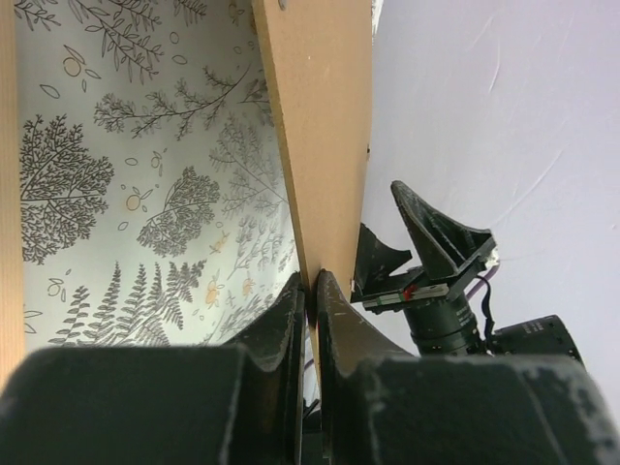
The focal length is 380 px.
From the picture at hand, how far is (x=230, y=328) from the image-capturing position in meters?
0.352

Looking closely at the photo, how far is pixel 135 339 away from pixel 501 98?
1.742ft

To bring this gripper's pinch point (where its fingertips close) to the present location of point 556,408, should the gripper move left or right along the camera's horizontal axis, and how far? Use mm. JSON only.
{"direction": "right", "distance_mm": 22}

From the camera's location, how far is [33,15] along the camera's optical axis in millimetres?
139

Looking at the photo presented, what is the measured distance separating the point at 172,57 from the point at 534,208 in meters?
0.517

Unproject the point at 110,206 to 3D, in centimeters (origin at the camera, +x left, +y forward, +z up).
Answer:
(10.5, 19.3, 1.4)

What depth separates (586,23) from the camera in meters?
0.472

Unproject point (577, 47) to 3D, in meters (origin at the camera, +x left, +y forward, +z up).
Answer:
(-0.335, 0.480, 0.237)

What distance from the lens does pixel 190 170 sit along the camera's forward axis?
24.2cm

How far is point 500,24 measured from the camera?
0.502m

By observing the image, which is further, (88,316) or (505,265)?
(505,265)

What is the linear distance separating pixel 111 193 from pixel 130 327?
3.47 inches

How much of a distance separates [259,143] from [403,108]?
0.329 meters

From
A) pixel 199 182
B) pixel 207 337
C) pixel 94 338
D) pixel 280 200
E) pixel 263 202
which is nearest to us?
pixel 94 338

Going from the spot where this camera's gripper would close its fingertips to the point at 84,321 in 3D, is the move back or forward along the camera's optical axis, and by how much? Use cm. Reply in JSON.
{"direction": "forward", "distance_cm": 4.9}

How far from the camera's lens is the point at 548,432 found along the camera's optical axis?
0.030m

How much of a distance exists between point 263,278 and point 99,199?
220 millimetres

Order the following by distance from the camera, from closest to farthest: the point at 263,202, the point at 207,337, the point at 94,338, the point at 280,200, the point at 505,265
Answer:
the point at 94,338, the point at 207,337, the point at 263,202, the point at 280,200, the point at 505,265

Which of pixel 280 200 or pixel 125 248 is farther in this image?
pixel 280 200

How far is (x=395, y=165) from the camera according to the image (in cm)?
58.8

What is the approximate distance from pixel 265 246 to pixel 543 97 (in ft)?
1.395

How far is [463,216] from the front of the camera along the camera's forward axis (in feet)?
1.886

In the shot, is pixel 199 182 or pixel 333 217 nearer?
pixel 333 217

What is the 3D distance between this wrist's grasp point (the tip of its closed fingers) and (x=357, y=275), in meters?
0.182

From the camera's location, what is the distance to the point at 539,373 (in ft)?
0.107

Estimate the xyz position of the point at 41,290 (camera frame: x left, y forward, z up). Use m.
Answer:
(0.125, 0.171, -0.026)

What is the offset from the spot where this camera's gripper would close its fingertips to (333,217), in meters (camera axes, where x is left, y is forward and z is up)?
(-0.011, 0.036, 0.027)
